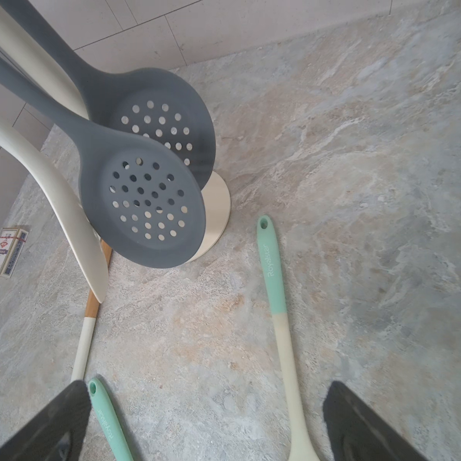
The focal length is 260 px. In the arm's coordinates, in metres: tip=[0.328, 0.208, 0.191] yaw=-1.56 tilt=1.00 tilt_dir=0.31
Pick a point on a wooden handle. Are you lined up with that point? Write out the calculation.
Wooden handle: pixel (92, 314)
Where the gripper would land, going straight down: (285, 388)
Gap right in the picture ≈ -0.250 m
Gap up in the picture ≈ 0.084 m
Picture right, in the arm's axes = (cos(yaw), sin(yaw)) = (cos(-1.56), sin(-1.56)) = (0.011, -1.000)
Picture up, in the arm's axes = (-sin(yaw), cos(yaw)) = (1.000, 0.011)
Move = gap right · picture right + gap up · picture up = -0.250 · (0.011, -1.000) + 0.084 · (1.000, 0.011) = (0.081, 0.251) m
Target = tip + move = (0.328, 0.208) + (0.081, 0.251) = (0.409, 0.459) m
Distance to move = √(0.081² + 0.251²) = 0.264 m
Lined up (within 0.02 m)? 0.264 ≥ 0.02, so no
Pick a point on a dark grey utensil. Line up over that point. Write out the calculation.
Dark grey utensil: pixel (140, 193)
Where the gripper would land, going straight down: (285, 388)
Gap right in the picture ≈ -0.065 m
Gap up in the picture ≈ 0.122 m
Picture right, in the arm's axes = (cos(yaw), sin(yaw)) = (cos(-1.56), sin(-1.56)) = (0.011, -1.000)
Picture up, in the arm's axes = (-sin(yaw), cos(yaw)) = (1.000, 0.011)
Move = gap right · picture right + gap up · picture up = -0.065 · (0.011, -1.000) + 0.122 · (1.000, 0.011) = (0.121, 0.066) m
Target = tip + move = (0.328, 0.208) + (0.121, 0.066) = (0.449, 0.274) m
Distance to move = √(0.121² + 0.066²) = 0.138 m
Already lined up (within 0.02 m)? 0.138 ≥ 0.02, so no
